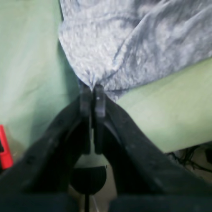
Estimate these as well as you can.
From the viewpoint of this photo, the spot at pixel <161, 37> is 18.9 cm away.
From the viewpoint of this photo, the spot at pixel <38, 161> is 5.9 cm away.
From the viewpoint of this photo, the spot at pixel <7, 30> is 19.8 cm away.
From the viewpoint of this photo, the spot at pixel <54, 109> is 20.3 cm away.
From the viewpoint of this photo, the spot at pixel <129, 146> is 6.7 cm away.
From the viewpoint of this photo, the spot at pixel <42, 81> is 20.3 cm away.
